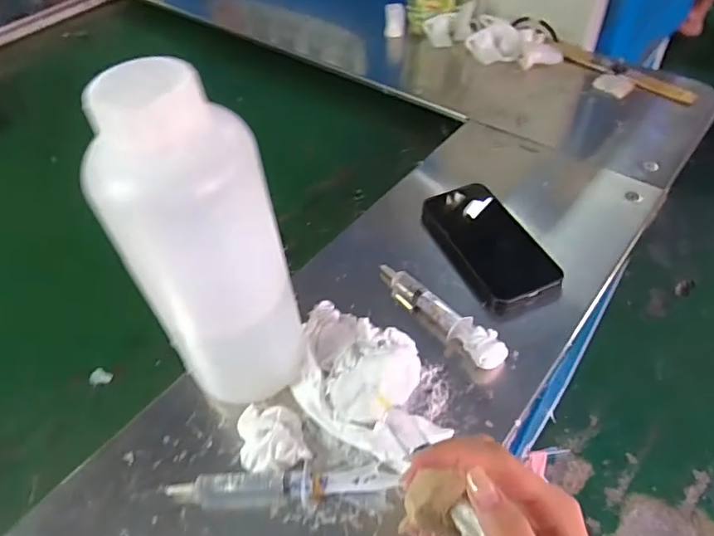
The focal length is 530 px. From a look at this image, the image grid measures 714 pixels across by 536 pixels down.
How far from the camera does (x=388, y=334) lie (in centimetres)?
40.3

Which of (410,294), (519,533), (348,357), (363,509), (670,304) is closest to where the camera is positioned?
(519,533)

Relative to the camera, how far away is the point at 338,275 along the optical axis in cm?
50.1

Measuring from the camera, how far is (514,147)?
1.967ft

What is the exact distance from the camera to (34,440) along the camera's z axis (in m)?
0.44

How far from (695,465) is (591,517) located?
29.6 centimetres

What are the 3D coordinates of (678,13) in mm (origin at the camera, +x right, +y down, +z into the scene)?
(593, -468, 976)

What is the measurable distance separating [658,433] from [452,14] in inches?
40.40

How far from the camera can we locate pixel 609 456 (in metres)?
1.11

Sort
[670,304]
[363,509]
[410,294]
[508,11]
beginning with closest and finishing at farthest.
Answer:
[363,509] → [410,294] → [508,11] → [670,304]

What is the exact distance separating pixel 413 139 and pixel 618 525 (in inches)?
33.75

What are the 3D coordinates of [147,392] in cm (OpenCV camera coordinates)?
(-18.4, 11.0, 46.5)

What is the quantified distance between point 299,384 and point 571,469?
898 mm

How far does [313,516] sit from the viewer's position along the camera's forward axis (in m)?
0.36

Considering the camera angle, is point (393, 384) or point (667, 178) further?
point (667, 178)

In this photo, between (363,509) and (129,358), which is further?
(129,358)

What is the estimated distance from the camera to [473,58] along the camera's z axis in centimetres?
72.5

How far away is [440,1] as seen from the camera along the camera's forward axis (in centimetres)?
74.4

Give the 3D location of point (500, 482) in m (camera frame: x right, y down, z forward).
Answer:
(0.071, 0.106, 0.262)

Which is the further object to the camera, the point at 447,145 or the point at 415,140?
the point at 415,140

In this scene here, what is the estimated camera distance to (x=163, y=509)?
367 millimetres

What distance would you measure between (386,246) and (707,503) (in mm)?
973

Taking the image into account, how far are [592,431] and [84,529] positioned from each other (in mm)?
1057
